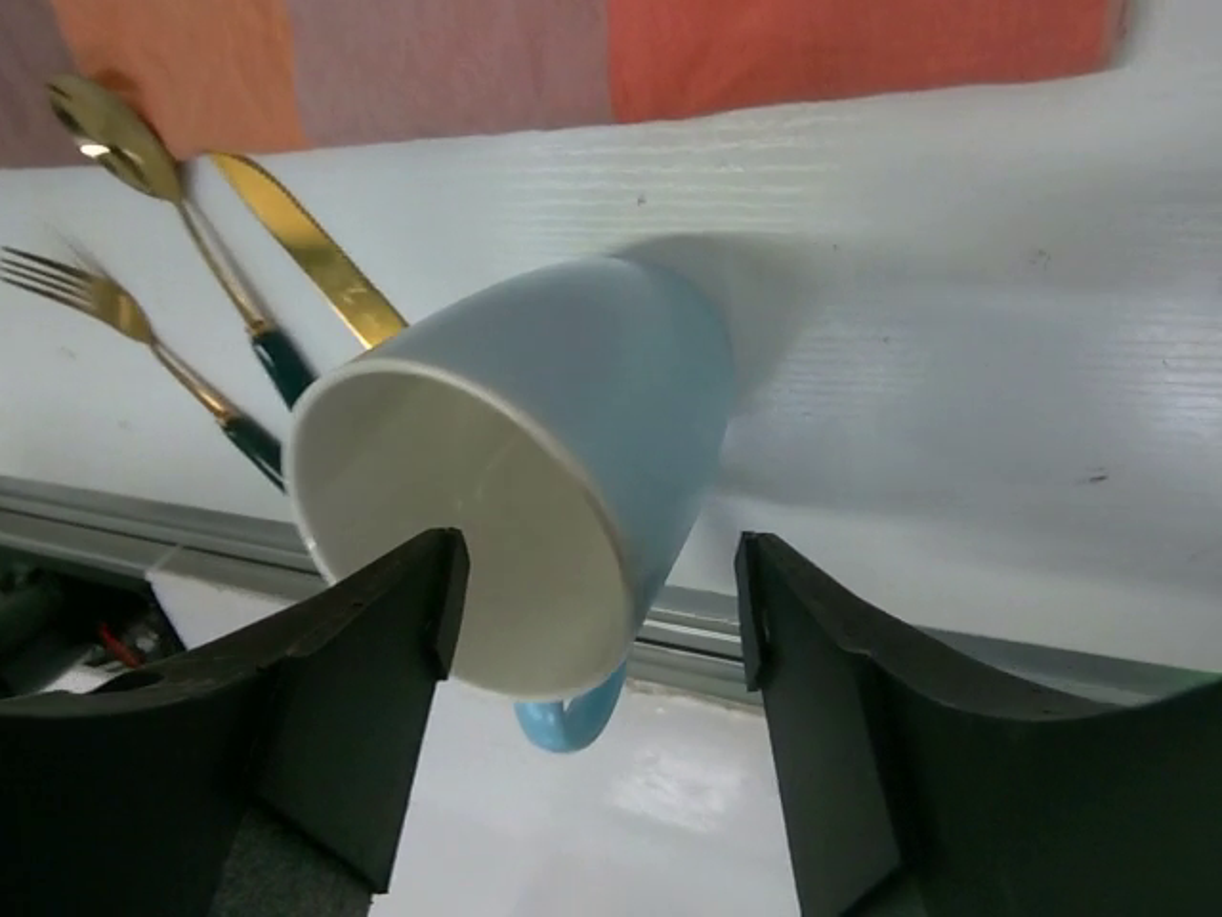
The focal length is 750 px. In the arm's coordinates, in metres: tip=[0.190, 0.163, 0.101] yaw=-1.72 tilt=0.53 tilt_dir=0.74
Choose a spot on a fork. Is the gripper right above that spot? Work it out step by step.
Fork: at (58, 281)
Spot straight below the gripper: (719, 397)
Offset right in the image ≈ -0.304 m
Offset up in the image ≈ -0.009 m (measured in the arm's xy plane; from this camera angle, the point appears above the landing spot)
Image right, in the arm's axes = (cos(yaw), sin(yaw)) = (cos(-1.72), sin(-1.72)) = (-0.149, -0.989)
Image up, in the arm's axes = (-sin(yaw), cos(yaw)) = (0.989, -0.149)
Move = offset right × image right + offset up × image up = -0.304 × (-0.149, -0.989) + (-0.009) × (0.989, -0.149) = (0.036, 0.302) m
New position = tip + move = (0.190, 0.163) + (0.036, 0.302) = (0.226, 0.465) m
Length of the move = √(0.036² + 0.302²) = 0.304 m
Lined up (within 0.02 m)? 0.304 ≥ 0.02, so no
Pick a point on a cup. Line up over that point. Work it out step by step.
Cup: at (541, 419)
Spot straight below the gripper: (719, 397)
Offset right in the image ≈ -0.003 m
Offset up in the image ≈ 0.035 m (measured in the arm's xy plane; from this camera angle, the point appears below the landing spot)
Image right, in the arm's axes = (cos(yaw), sin(yaw)) = (cos(-1.72), sin(-1.72)) = (-0.149, -0.989)
Image up, in the arm's axes = (-sin(yaw), cos(yaw)) = (0.989, -0.149)
Move = offset right × image right + offset up × image up = -0.003 × (-0.149, -0.989) + 0.035 × (0.989, -0.149) = (0.035, -0.002) m
New position = tip + move = (0.190, 0.163) + (0.035, -0.002) = (0.225, 0.161) m
Length of the move = √(0.035² + (-0.002)²) = 0.035 m
Lined up before moving (within 0.02 m)? 0.035 ≥ 0.02, so no
